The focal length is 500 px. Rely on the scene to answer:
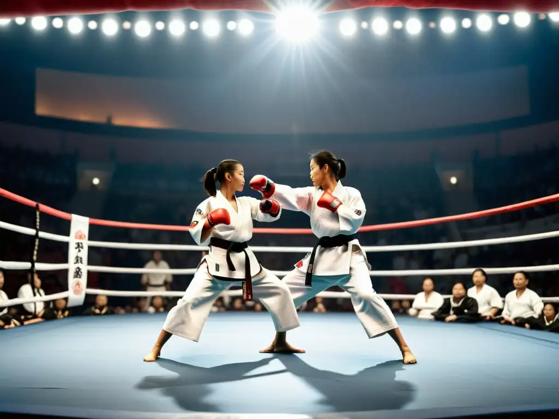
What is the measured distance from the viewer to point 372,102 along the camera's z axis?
1127 cm

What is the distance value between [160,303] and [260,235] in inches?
144

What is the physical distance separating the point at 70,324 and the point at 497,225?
280 inches

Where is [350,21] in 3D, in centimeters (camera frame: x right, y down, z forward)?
(86, -229, 607)

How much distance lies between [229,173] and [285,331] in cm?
82

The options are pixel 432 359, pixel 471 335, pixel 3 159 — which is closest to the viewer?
pixel 432 359

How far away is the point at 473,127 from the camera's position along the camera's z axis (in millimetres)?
10680

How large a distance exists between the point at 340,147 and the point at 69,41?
5.98m

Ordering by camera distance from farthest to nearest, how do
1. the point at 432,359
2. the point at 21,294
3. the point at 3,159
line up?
the point at 3,159
the point at 21,294
the point at 432,359

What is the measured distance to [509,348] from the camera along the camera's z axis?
2.52m

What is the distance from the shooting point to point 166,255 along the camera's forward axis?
300 inches

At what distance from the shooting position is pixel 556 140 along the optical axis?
963 cm

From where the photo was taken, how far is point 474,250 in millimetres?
7926

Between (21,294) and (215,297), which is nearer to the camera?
(215,297)

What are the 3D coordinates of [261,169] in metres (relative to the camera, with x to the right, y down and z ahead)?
(-0.41, -0.88, 11.19)

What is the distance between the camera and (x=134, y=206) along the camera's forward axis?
9789mm

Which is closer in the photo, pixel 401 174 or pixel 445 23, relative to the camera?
pixel 445 23

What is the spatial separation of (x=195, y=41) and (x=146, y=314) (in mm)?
7092

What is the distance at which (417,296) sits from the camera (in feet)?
15.4

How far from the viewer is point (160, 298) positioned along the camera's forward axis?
19.3 ft

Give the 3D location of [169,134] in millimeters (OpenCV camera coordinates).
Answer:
(-2428, -1657, 11055)

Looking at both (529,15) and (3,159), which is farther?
(3,159)

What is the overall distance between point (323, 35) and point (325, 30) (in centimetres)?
41
